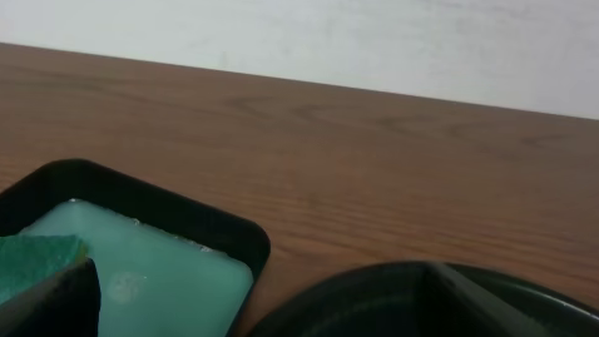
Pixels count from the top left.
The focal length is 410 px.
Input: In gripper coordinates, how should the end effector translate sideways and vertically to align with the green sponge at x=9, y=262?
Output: Left: 15.0 centimeters; down: 10.3 centimeters.
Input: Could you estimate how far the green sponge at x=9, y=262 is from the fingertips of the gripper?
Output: 21.5 centimeters.
